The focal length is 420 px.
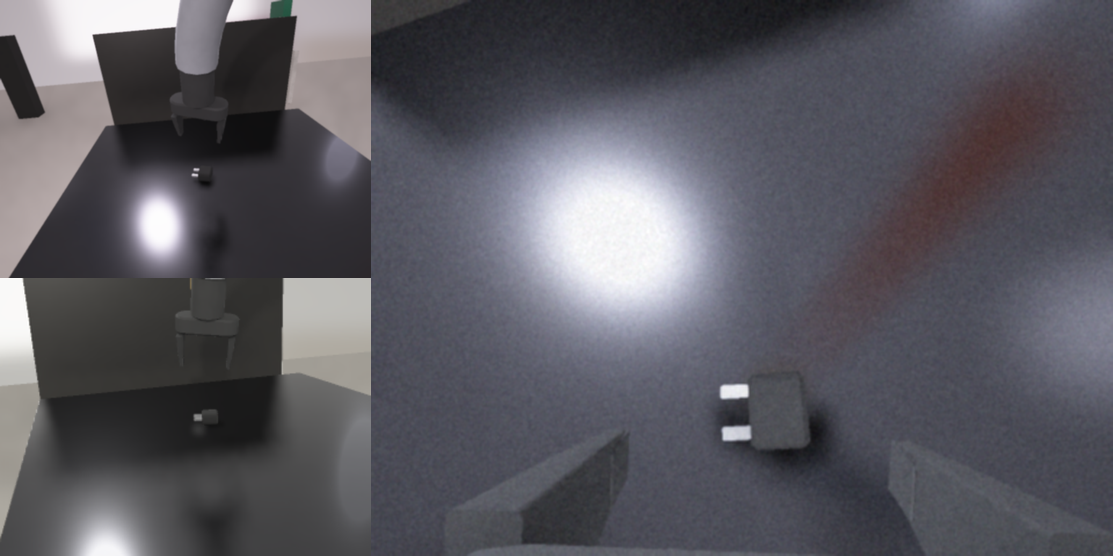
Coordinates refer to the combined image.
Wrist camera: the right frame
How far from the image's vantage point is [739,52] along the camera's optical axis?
303 millimetres

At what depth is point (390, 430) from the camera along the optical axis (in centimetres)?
25.3

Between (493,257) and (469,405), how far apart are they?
0.095 meters

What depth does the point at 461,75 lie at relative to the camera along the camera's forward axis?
0.317m

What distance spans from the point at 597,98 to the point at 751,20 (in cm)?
12.7

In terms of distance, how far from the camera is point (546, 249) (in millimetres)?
275

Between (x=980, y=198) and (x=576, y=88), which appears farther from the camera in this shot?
(x=576, y=88)

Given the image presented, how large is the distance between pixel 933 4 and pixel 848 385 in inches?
10.91

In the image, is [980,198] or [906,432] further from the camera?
[980,198]

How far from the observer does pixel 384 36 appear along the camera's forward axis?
33.3cm

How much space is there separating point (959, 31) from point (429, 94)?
15.45 inches

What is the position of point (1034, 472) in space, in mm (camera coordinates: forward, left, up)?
(221, -156, -104)

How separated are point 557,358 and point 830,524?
0.184 m

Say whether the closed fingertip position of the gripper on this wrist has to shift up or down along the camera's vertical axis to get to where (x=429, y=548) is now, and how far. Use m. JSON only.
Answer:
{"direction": "down", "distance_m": 0.097}

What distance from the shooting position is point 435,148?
30.2cm

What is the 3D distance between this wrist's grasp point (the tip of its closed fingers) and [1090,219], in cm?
25.8

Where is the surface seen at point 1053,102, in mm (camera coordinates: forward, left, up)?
(274, -205, 116)

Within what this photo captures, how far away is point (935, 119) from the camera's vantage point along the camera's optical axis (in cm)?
27.7

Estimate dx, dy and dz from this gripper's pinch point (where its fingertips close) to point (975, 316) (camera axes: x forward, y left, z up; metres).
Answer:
(0.116, -0.132, 0.033)

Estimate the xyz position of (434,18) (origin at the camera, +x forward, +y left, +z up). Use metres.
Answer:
(0.334, 0.247, 0.209)

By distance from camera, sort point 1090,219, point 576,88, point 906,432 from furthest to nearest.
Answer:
point 576,88
point 1090,219
point 906,432

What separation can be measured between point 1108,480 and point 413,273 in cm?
43.0

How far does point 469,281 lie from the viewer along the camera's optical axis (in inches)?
10.79

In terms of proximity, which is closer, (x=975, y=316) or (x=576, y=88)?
(x=975, y=316)

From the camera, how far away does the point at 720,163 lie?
28.1 cm

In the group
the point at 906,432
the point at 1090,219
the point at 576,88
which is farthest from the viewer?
the point at 576,88

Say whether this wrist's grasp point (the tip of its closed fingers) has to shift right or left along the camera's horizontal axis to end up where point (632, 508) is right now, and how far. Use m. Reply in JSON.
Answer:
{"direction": "left", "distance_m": 0.066}
